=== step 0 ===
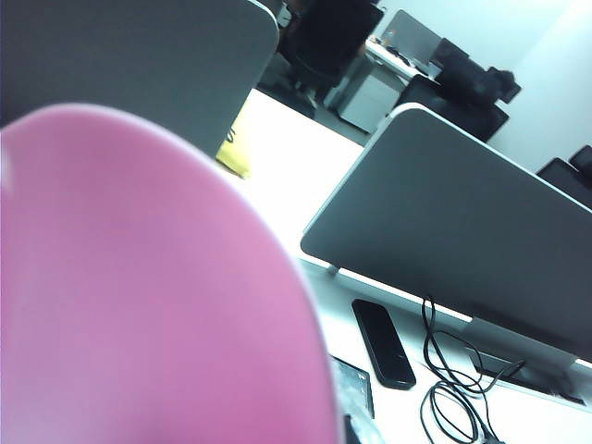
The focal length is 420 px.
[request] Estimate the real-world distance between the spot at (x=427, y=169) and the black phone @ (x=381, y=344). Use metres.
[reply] About 0.30 metres, straight-line.
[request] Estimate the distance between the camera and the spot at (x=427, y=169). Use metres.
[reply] About 0.67 metres.
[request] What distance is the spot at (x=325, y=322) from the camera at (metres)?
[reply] 0.69 metres or so.
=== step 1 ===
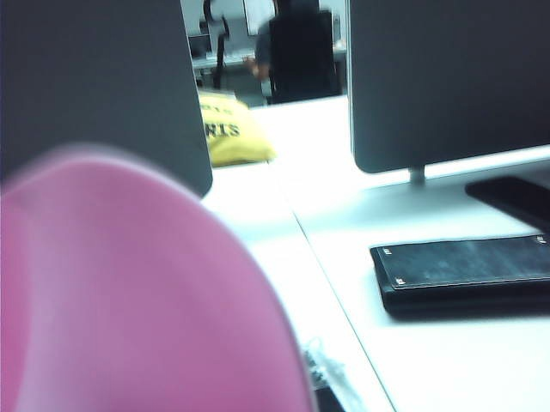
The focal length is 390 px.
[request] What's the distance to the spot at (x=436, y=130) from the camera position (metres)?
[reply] The spot at (x=436, y=130) sits about 0.55 metres away.
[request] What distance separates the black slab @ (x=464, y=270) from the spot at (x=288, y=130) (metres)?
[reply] Close to 0.67 metres.
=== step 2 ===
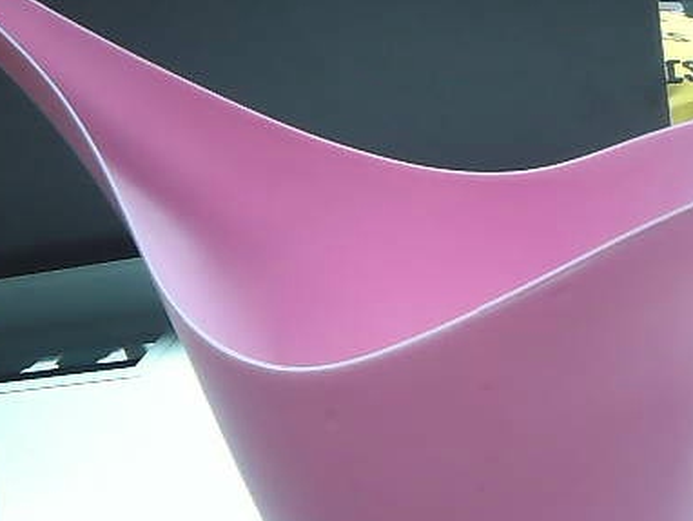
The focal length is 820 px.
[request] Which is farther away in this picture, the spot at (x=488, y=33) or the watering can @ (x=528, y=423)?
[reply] That's the spot at (x=488, y=33).
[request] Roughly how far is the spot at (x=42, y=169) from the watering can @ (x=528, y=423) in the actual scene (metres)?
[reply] They're about 0.67 metres apart.
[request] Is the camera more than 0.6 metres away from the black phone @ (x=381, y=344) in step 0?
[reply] Yes.
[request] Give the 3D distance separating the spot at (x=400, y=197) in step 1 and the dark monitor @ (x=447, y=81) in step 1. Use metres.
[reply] 0.16 metres
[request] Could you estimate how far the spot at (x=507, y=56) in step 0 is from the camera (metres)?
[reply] Around 3.70 metres.
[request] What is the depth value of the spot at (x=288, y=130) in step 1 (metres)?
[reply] 0.94 metres from the camera.
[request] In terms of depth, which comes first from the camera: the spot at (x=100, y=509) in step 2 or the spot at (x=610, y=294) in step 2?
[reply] The nearer one is the spot at (x=610, y=294) in step 2.
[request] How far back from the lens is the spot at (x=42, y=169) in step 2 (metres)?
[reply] Estimated at 0.75 metres.
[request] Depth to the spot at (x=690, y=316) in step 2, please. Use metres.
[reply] 0.16 metres, roughly.
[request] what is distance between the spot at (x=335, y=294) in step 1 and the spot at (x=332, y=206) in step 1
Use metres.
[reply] Around 0.19 metres.
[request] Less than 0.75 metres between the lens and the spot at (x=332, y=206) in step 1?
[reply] Yes.
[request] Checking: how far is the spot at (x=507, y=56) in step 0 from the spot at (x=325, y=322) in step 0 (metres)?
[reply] approx 3.84 metres
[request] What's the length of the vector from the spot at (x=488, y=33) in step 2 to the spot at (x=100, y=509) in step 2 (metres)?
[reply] Close to 0.41 metres.
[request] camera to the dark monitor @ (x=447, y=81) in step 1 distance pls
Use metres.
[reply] About 0.52 metres from the camera.
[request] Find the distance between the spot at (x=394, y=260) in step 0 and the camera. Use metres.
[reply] Around 0.79 metres.
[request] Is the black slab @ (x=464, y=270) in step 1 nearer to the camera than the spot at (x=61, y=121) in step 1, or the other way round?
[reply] The black slab @ (x=464, y=270) in step 1 is the nearer one.
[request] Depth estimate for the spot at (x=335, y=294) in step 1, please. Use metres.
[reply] Around 0.36 metres.
